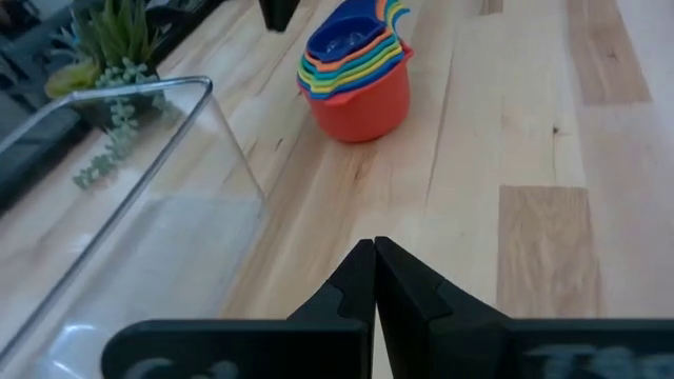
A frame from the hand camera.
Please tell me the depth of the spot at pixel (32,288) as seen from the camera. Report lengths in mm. 274 millimetres
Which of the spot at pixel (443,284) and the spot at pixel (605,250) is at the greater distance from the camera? The spot at pixel (605,250)
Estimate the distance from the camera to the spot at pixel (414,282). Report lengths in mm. 73 millimetres
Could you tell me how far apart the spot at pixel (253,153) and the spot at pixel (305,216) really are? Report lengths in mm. 99 millimetres
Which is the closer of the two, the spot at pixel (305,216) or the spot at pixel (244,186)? The spot at pixel (305,216)
